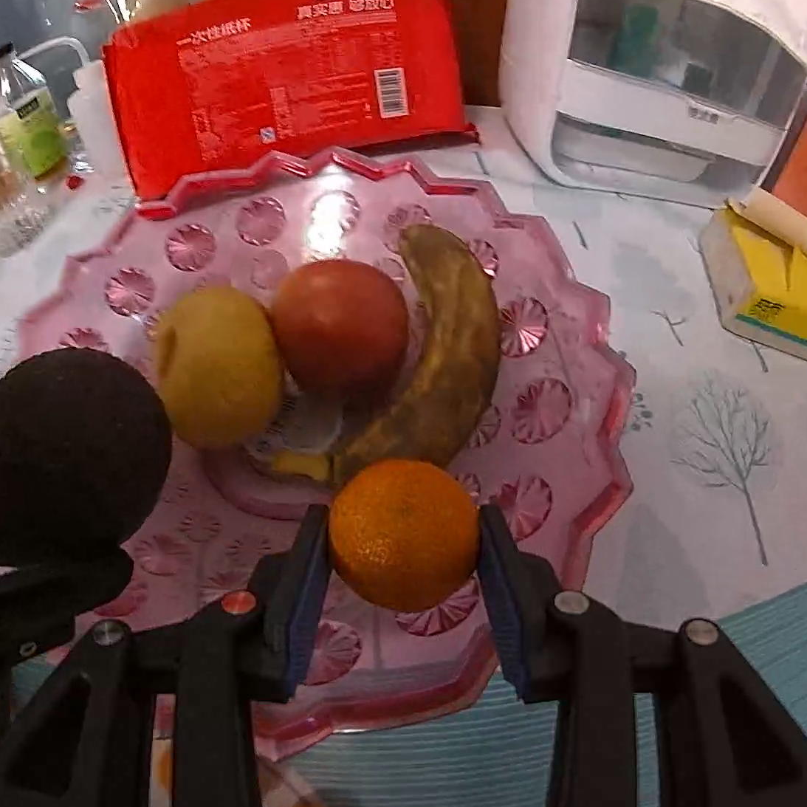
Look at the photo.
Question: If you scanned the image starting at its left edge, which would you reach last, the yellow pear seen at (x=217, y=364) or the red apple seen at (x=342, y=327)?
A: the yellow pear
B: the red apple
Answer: B: the red apple

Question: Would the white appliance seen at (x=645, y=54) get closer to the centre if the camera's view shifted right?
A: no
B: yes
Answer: B: yes

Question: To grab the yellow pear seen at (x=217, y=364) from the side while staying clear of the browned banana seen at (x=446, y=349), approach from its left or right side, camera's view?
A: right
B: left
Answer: B: left

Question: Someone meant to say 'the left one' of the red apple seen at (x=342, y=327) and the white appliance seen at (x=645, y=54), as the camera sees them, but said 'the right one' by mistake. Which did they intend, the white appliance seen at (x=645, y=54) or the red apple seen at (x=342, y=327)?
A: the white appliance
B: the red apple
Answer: B: the red apple

